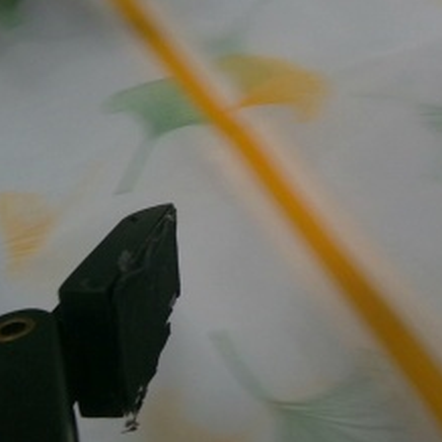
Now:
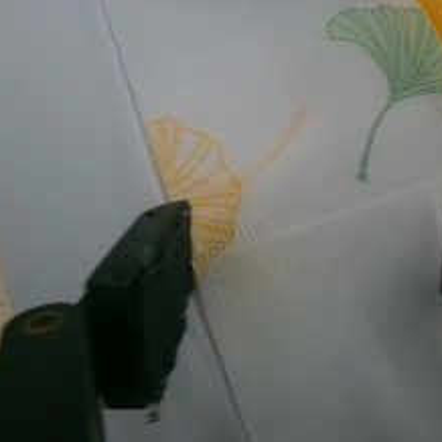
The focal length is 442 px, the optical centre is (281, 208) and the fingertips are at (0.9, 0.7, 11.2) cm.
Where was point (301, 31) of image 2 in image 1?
[90, 114]
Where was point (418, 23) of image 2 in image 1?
[168, 86]
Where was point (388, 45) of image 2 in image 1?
[149, 105]
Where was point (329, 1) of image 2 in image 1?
[109, 87]
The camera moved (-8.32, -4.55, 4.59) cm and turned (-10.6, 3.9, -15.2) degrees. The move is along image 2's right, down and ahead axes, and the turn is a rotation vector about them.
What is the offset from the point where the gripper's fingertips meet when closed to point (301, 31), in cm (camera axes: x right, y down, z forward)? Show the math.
In image 1: (90, 114)
Lens distortion: small
With the camera's turn undone = (90, 114) rotated by (10.6, -3.9, 15.2) degrees = (85, -37)
Shift in x = 85 − 301 = -216 px
Pixels from centre = 85 − 281 = -196 px
Depth = (focal length × move right − pixels from centre × move ahead) ÷ shift = (442 × (-8.32) − (-196) × 4.59) ÷ (-216) = (-3677.44 − (-899.64)) ÷ (-216) = -2777.8 ÷ (-216) = 12.9 cm
Right of the camera = (x − centre x) × depth ÷ focal length = (301 − 281) × 12.9 ÷ 442 = 0.6 cm
Down from the camera = (y − centre y) × depth ÷ focal length = (31 − 208) × 12.9 ÷ 442 = -5.2 cm
Offset = (right, down, depth) − fingertips = (0.6, -5.2, 12.9) − (0.9, 0.7, 11.2) = (-0.3, -5.9, 1.7) cm
Between the fingers? no
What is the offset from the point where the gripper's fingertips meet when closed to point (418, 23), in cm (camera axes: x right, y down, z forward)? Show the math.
In image 1: (168, 86)
Lens distortion: small
With the camera's turn undone = (168, 86) rotated by (10.6, -3.9, 15.2) degrees = (177, -43)
Shift in x = 177 − 418 = -241 px
Pixels from centre = 177 − 281 = -104 px
Depth = (focal length × move right − pixels from centre × move ahead) ÷ shift = (442 × (-8.32) − (-104) × 4.59) ÷ (-241) = (-3677.44 − (-477.36)) ÷ (-241) = -3200.08 ÷ (-241) = 13.3 cm
Right of the camera = (x − centre x) × depth ÷ focal length = (418 − 281) × 13.3 ÷ 442 = 4.1 cm
Down from the camera = (y − centre y) × depth ÷ focal length = (23 − 208) × 13.3 ÷ 442 = -5.6 cm
Offset = (right, down, depth) − fingertips = (4.1, -5.6, 13.3) − (0.9, 0.7, 11.2) = (3.2, -6.3, 2.1) cm
Between the fingers? no
